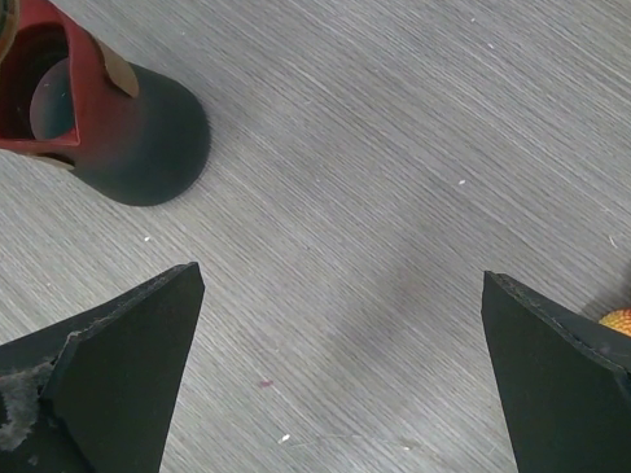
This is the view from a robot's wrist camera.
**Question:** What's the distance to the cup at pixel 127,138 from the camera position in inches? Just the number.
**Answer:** 10.5

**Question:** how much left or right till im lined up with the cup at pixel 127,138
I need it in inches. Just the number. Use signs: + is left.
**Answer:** +4.5

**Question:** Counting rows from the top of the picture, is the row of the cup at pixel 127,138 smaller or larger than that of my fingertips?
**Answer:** smaller

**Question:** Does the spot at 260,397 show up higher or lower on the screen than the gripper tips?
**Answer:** lower

